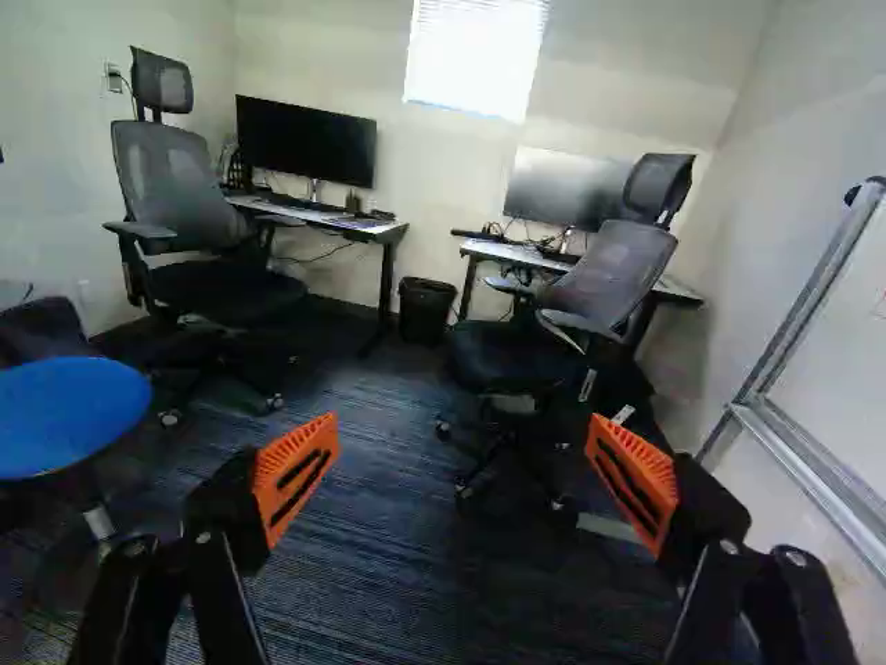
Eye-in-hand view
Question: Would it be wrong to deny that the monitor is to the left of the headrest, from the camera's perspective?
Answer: no

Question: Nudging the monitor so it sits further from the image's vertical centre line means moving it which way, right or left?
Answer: left

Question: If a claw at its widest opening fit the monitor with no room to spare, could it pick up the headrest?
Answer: yes

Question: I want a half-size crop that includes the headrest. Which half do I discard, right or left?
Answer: right

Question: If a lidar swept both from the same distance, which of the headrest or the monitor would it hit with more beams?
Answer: the monitor

